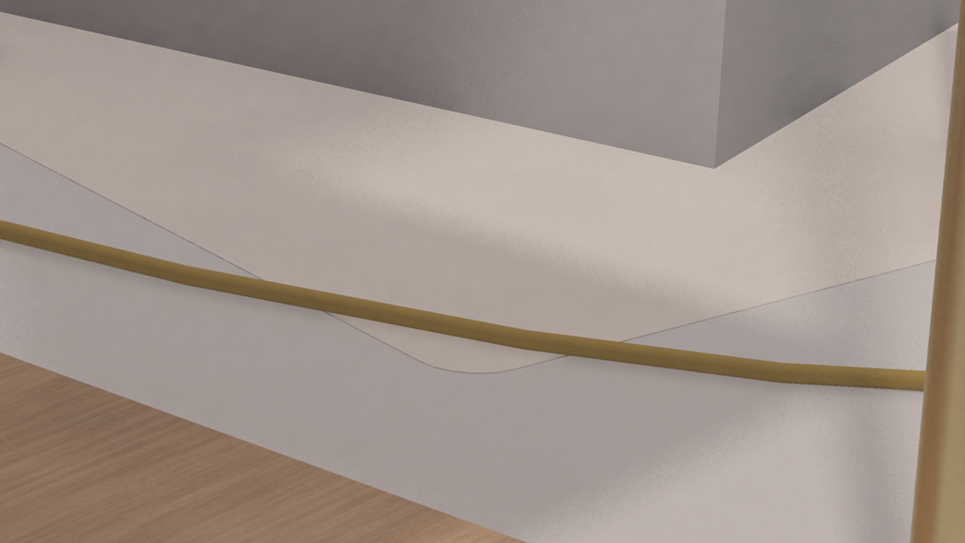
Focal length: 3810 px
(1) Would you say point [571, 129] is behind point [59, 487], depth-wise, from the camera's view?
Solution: yes
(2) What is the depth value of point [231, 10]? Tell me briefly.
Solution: Its depth is about 84.2 centimeters.
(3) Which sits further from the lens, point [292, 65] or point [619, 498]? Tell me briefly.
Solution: My answer is point [292, 65].
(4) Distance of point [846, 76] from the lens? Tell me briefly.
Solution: 84.7 centimeters or so.
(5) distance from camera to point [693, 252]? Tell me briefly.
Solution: I'd say 74.5 centimeters.
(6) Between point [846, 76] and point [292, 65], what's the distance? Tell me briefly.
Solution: Roughly 12.3 centimeters in a straight line.
